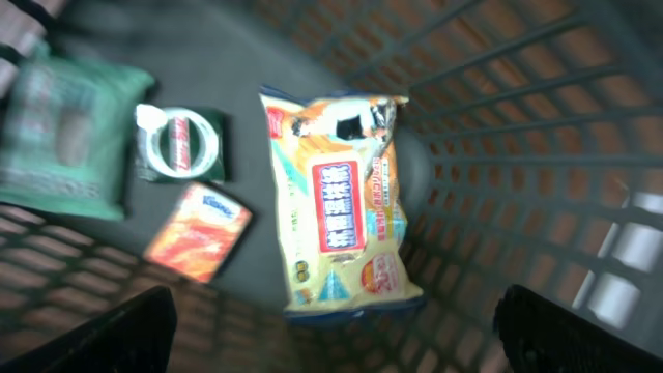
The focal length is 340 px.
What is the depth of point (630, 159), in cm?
20.3
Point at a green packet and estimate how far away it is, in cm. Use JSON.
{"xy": [180, 135], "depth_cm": 27.5}
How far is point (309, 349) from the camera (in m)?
0.306
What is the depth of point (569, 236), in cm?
23.2
